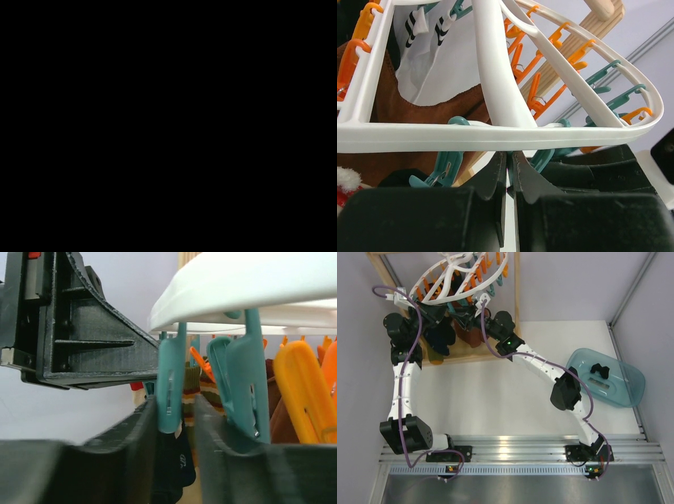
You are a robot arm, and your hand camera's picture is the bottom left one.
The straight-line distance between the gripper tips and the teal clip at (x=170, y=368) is 35mm.
